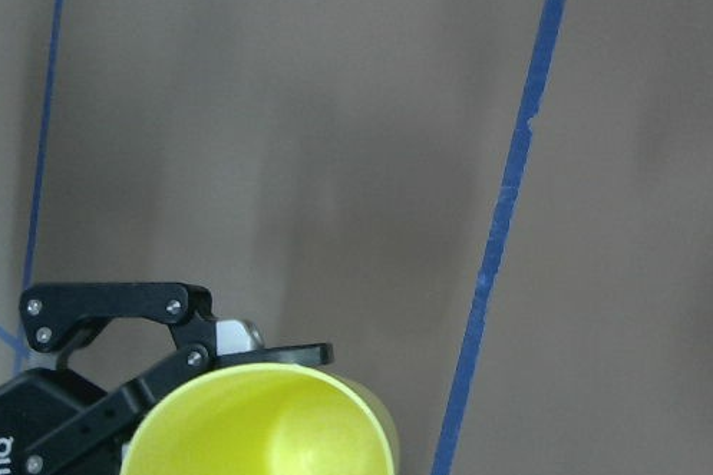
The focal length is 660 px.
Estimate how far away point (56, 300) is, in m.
0.233
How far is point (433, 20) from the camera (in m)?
0.339
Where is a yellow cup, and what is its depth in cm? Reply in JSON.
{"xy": [263, 428], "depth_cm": 23.7}
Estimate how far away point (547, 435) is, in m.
0.314
